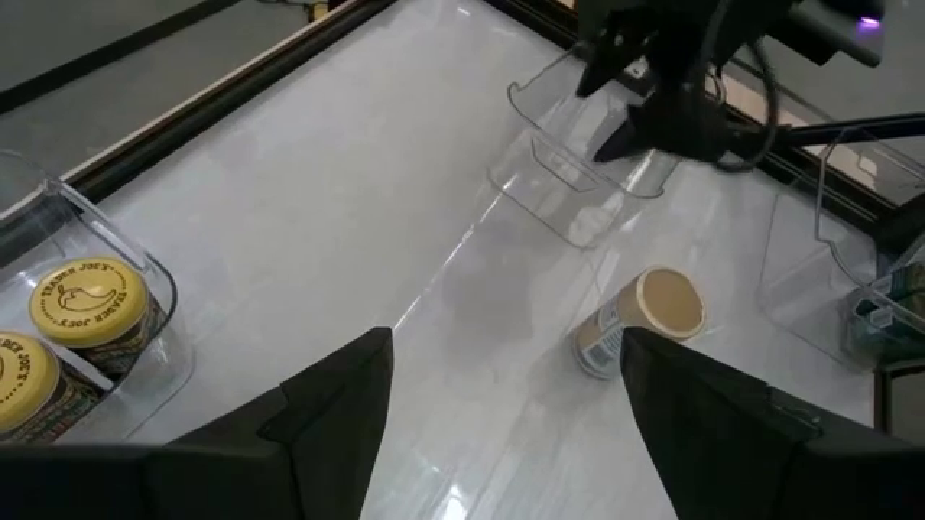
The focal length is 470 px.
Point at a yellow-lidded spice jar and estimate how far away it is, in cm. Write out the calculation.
Pixel: (94, 309)
Edges: (68, 347), (128, 266)
Apparent size = sqrt((128 - 68)^2 + (347 - 266)^2) = 101 px
True size: about 5.0 cm
Depth = focal length * true size / apparent size = 470 * 5.0 / 101 = 23.3 cm
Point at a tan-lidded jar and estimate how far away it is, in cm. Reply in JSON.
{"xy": [656, 304], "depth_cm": 34.6}
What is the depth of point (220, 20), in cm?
165.3
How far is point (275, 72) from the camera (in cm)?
49.7
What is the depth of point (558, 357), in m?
0.42
